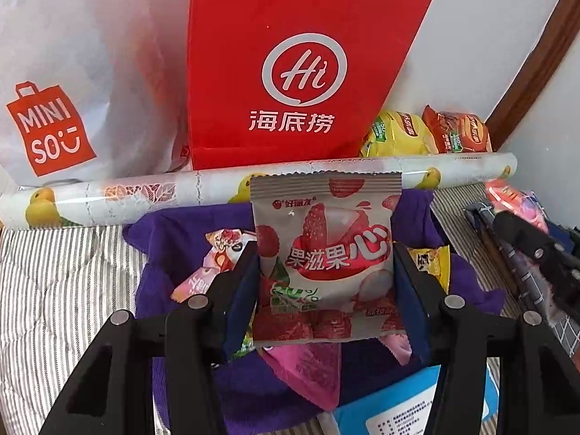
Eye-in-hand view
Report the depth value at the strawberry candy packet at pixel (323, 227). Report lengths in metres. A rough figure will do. 0.11
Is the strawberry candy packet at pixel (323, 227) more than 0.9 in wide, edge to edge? Yes.
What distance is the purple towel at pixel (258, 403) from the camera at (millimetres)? 167
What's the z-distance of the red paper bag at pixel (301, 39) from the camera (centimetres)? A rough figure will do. 23
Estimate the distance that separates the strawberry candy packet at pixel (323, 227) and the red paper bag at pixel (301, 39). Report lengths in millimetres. 187
